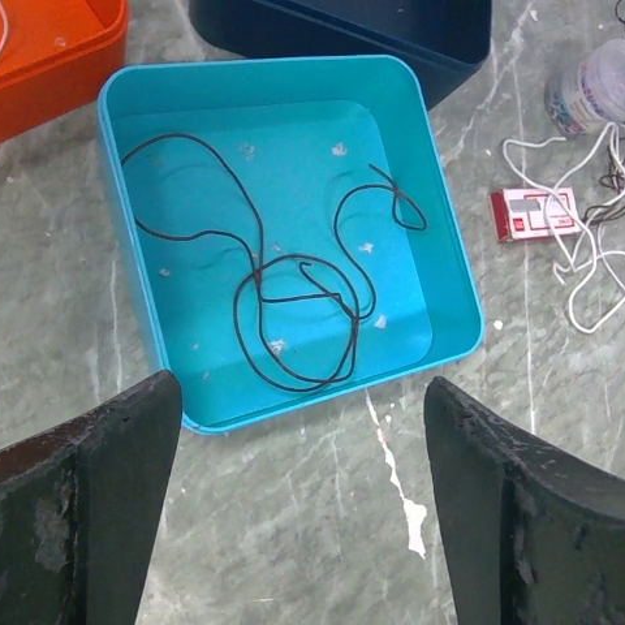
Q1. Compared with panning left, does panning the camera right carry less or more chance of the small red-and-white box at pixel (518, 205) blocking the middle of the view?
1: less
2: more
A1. 2

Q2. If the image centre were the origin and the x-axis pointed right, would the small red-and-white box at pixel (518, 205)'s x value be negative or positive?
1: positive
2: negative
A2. 1

